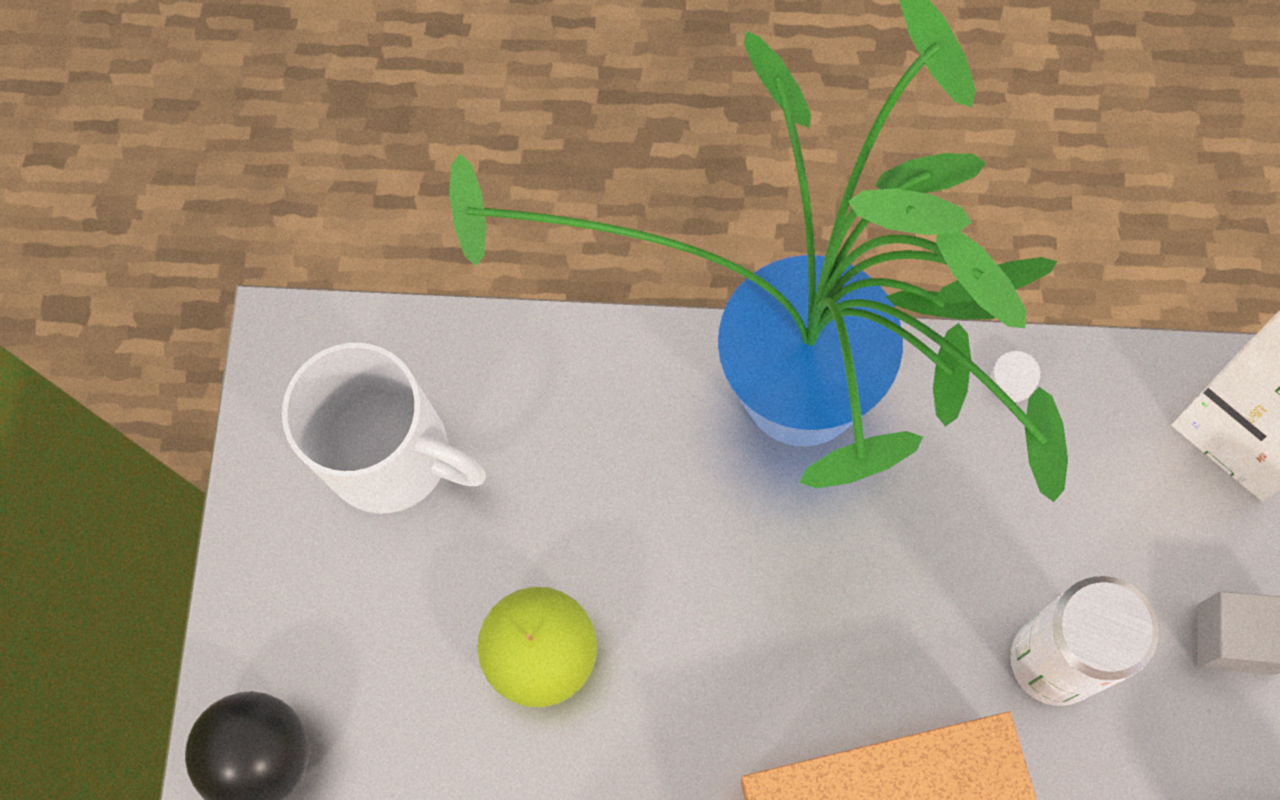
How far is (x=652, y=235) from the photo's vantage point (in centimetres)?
76.9

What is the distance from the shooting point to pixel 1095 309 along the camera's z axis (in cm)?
194.2

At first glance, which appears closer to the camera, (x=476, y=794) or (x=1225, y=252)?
(x=476, y=794)

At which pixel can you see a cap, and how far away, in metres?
(1016, 375), 0.963 metres

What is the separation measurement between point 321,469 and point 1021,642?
40.5 centimetres

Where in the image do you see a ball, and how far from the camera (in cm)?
(247, 749), 87.3 cm

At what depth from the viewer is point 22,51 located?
212.4cm

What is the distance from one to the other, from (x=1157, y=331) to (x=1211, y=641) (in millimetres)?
198

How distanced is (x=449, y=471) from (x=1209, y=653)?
45.2 cm

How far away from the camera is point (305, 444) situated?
36.67 inches

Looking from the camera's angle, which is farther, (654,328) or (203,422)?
(203,422)

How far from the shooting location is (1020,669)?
2.964 ft

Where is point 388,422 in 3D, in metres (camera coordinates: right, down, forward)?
(-0.156, 0.014, 0.989)

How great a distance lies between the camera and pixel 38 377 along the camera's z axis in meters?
1.30

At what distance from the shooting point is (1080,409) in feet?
3.19

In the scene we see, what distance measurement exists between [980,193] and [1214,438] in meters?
1.10

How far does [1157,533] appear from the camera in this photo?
948 millimetres

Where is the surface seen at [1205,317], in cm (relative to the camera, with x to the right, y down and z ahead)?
(68.7, -10.0, 193.1)

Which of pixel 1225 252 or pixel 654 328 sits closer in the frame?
pixel 654 328
